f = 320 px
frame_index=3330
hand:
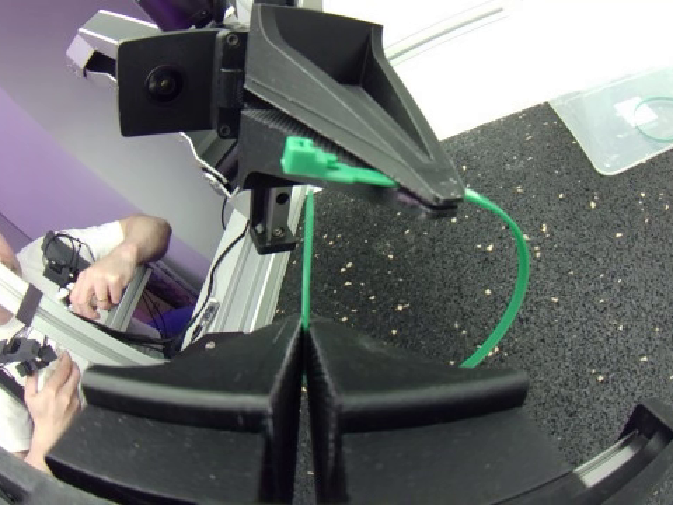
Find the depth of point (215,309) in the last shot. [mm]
The z-distance from the camera to point (215,309) in the last shot is 458mm.
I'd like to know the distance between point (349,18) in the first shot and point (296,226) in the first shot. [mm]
A string stretched from point (349,18) in the first shot to point (296,226) in the first shot would measure 353mm.
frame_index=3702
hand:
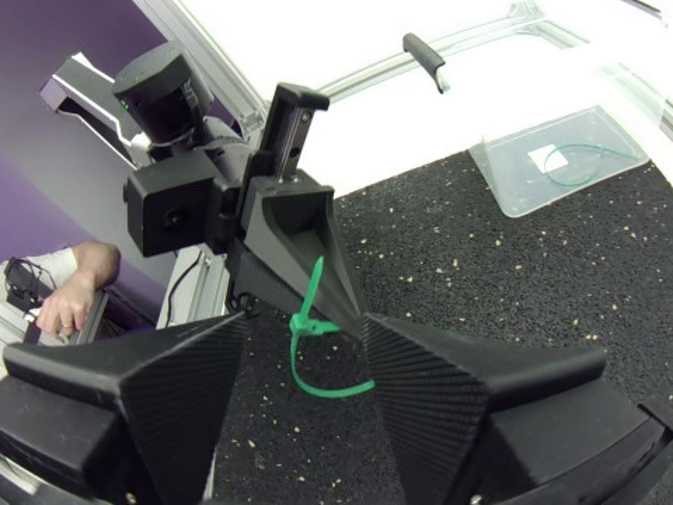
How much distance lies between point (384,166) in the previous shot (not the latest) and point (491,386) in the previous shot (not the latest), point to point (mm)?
Straight-line distance, point (384,166) in the previous shot (not the latest) to point (491,386) in the previous shot (not the latest): 47mm.
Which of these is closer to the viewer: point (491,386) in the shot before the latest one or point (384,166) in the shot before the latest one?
Of point (491,386) in the shot before the latest one and point (384,166) in the shot before the latest one, the camera is closer to point (491,386) in the shot before the latest one.
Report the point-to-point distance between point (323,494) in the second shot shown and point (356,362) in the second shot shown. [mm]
The distance separating point (323,494) in the second shot shown and point (356,362) in the second shot shown is roughly 137mm.
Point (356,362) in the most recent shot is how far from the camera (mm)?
From where the picture was taken, point (356,362) in the most recent shot is about 302mm away.
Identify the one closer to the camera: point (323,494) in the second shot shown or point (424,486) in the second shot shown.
For point (323,494) in the second shot shown versus point (424,486) in the second shot shown, closer to the camera is point (424,486) in the second shot shown.
